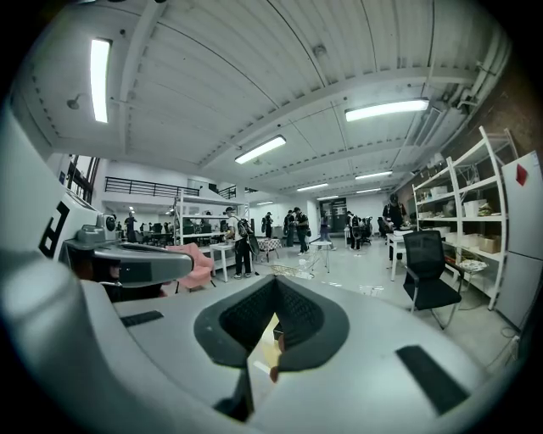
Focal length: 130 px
* **camera depth of the surface at (198, 130):** 7ft
* **estimated depth of the surface at (387, 169):** 12ft
* **lens-to-surface at (196, 159) distance:** 10ft
* **the surface at (309, 141) range from camera:** 9ft
* **the surface at (200, 145) depth estimate:** 8ft
* **lens-to-surface at (226, 153) distance:** 8ft
